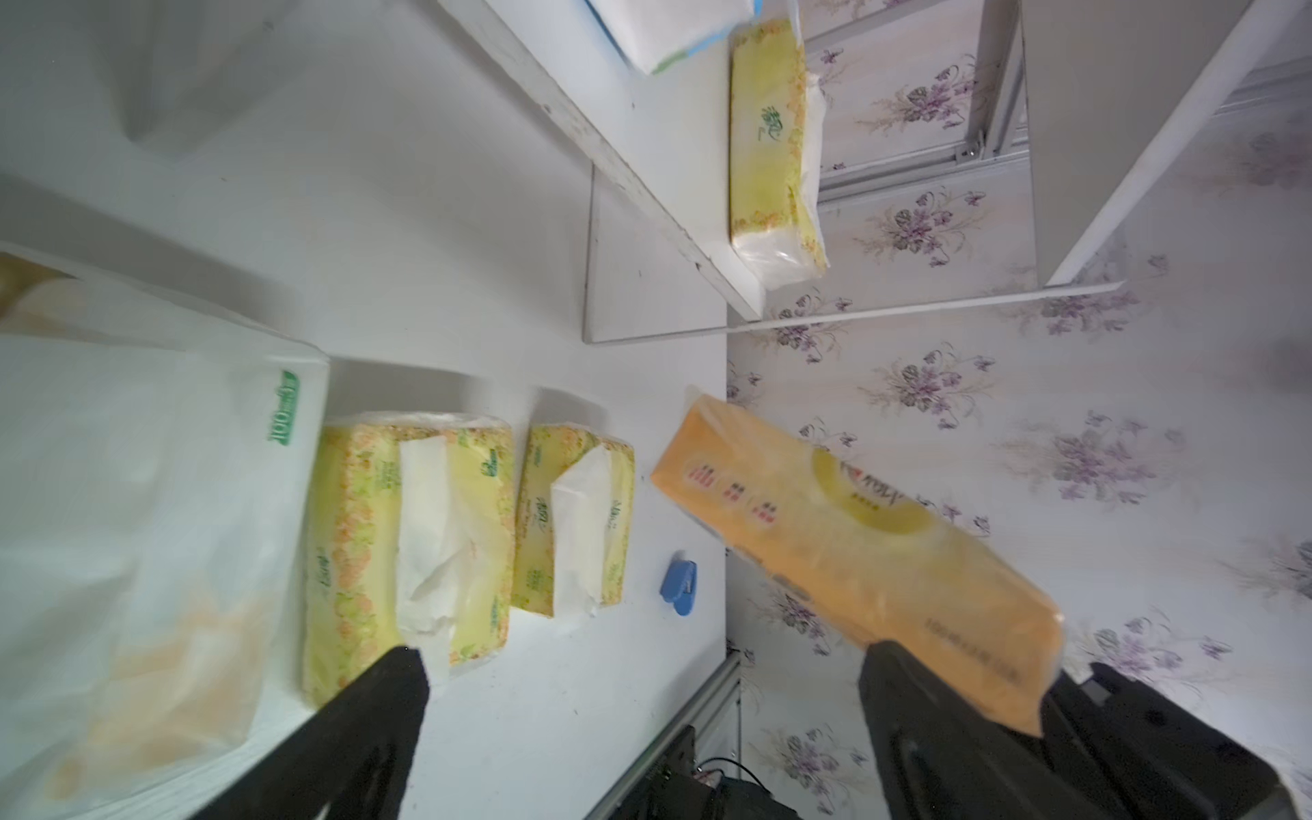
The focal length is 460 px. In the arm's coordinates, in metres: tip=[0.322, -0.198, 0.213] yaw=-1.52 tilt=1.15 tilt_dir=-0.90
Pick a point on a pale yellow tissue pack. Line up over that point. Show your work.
Pale yellow tissue pack: at (895, 576)
Spot straight below the gripper: (273, 570)
Error right in the picture ~ 0.064 m
Error up in the picture ~ 0.008 m
Picture right, in the arm's axes = (cos(yaw), sin(yaw)) = (cos(-1.52), sin(-1.52)) = (0.051, -0.999)
Picture up, in the arm's axes = (-sin(yaw), cos(yaw)) = (0.999, 0.051)
Move = error right * picture right + error up * picture up = 0.064 * (0.051, -0.999) + 0.008 * (0.999, 0.051) = (0.011, -0.064) m
New position = tip + move = (0.322, -0.198) + (0.011, -0.064) = (0.333, -0.262) m
Length of the move = sqrt(0.011**2 + (-0.064)**2) = 0.065 m
Lined up already (within 0.02 m)? 0.065 >= 0.02, so no
